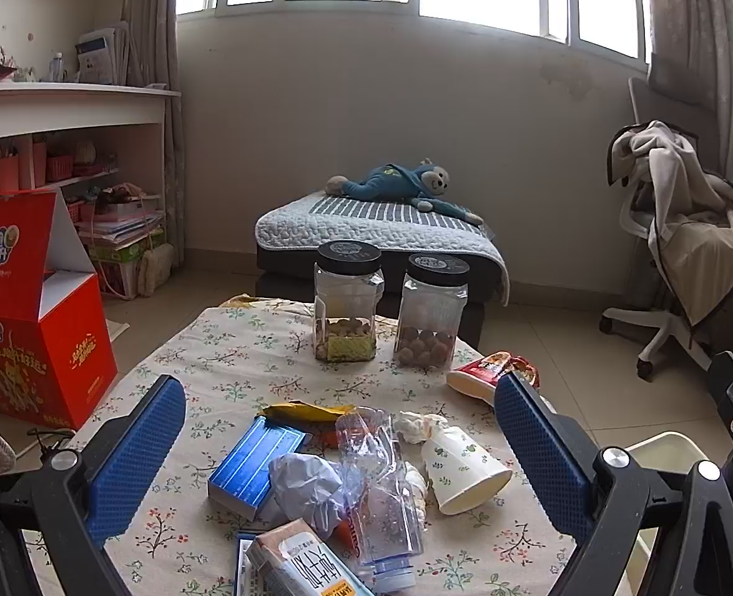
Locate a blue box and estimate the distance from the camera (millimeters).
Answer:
(254, 458), 341 millimeters

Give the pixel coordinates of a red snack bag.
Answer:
(491,370)

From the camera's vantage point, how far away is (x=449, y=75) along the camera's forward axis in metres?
1.187

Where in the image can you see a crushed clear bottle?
(379, 489)

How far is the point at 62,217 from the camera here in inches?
23.18

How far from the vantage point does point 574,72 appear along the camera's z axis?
1130mm

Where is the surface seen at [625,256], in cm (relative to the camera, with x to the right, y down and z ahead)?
(112.9, -15.8, 139.4)

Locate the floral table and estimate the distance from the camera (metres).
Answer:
[223, 358], 0.545 metres

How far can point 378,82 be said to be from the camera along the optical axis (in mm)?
1213

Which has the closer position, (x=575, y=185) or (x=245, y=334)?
(x=245, y=334)

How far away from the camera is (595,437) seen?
790 mm

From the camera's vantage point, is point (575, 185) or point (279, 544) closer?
point (279, 544)

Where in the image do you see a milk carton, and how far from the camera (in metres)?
(316,583), 0.225 metres

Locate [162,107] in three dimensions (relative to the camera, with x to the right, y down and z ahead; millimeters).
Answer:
(-747, -696, 1146)

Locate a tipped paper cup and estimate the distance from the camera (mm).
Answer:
(463, 473), 337 mm

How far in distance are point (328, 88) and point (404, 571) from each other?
1383 millimetres

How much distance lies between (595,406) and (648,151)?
79.1cm

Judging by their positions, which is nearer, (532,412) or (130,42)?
(532,412)

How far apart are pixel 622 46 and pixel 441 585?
1808mm

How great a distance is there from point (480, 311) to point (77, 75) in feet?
5.299

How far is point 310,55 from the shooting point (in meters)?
1.180

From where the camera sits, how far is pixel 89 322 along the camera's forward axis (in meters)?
0.701

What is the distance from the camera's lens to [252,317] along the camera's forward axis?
652 mm
